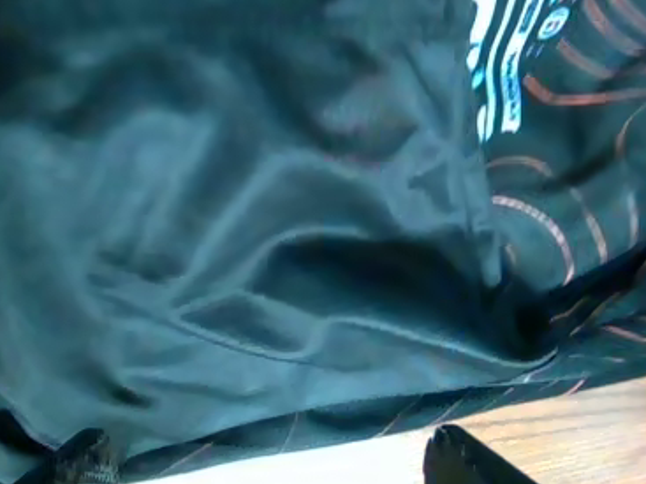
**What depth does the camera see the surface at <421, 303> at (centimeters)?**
18.4 centimeters

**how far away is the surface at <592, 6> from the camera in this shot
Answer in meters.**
0.152 meters

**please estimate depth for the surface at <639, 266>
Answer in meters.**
0.213 meters

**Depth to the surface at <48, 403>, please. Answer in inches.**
6.5 inches

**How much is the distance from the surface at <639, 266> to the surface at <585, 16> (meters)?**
0.101 meters

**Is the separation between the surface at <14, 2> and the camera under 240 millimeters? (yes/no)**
yes

